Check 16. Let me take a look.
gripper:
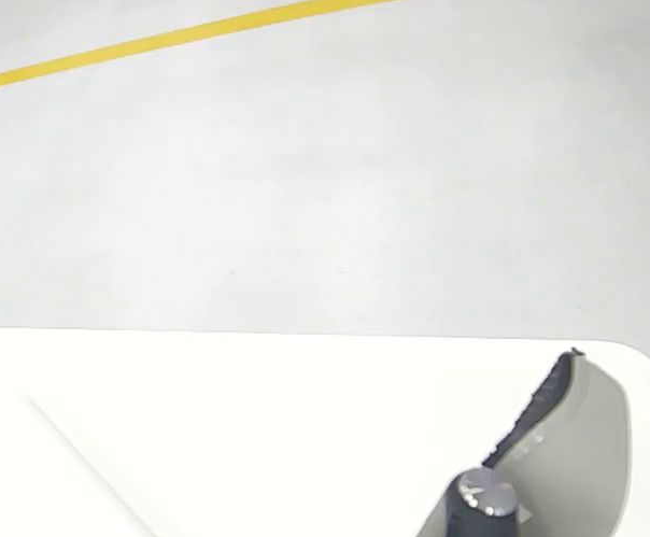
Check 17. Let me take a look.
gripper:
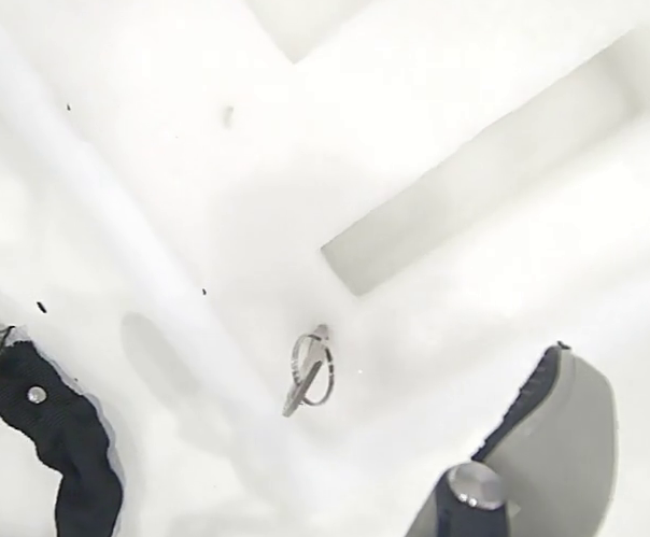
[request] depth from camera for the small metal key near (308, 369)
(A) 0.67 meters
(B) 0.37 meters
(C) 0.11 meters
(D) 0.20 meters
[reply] (D)
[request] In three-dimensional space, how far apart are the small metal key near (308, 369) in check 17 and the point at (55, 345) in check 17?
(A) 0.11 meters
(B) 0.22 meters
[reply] (A)
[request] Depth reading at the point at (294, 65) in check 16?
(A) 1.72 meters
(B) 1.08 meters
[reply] (A)
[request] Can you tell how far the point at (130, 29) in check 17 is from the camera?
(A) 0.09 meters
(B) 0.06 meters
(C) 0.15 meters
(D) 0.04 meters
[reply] (C)
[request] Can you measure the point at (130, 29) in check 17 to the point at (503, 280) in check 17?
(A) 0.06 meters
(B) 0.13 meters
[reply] (B)
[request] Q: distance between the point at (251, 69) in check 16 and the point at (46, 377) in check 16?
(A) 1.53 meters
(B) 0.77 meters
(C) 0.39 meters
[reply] (A)
